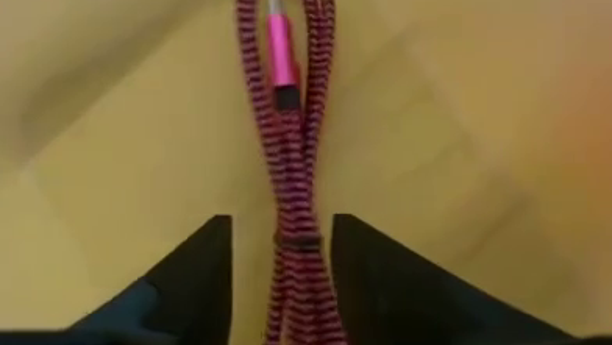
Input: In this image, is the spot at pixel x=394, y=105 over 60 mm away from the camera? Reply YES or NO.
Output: YES
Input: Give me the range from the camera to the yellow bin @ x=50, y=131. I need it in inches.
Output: Around 5 in.
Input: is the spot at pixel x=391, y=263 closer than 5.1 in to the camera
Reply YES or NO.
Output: YES
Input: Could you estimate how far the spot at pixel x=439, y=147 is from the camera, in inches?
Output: About 5 in.
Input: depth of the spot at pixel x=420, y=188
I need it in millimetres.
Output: Looks like 134 mm.
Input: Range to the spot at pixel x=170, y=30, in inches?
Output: The depth is 5 in.
